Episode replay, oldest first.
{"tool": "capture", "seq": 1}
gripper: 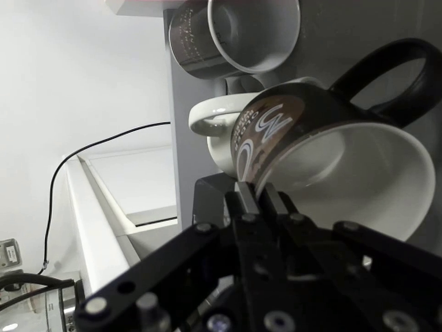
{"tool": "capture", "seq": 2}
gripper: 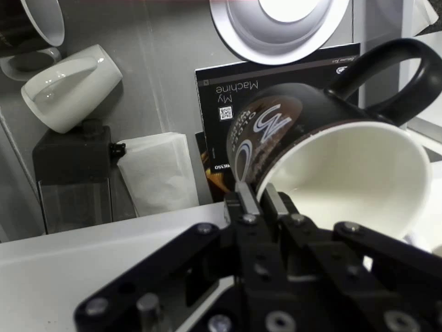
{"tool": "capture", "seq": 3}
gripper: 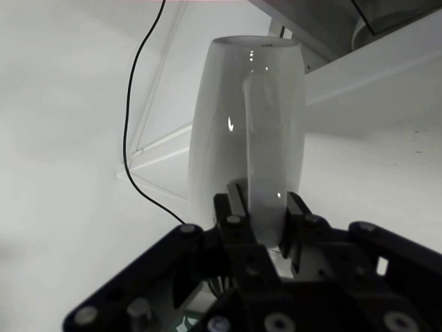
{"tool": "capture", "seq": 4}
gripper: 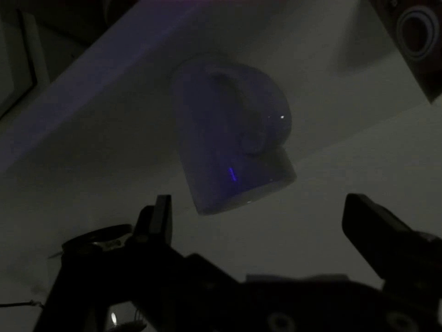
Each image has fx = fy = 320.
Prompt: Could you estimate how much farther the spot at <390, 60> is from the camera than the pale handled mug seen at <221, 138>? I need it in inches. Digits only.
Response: 6.3

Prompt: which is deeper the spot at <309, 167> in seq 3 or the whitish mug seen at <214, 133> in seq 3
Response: spot at <309, 167> in seq 3

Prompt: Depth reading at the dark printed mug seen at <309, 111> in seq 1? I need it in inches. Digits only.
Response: 6.4

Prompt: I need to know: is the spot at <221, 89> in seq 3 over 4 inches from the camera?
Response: yes

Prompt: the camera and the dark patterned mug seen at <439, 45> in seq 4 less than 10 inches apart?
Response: yes

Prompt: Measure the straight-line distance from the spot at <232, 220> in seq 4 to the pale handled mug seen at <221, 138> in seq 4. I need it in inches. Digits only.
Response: 23.8

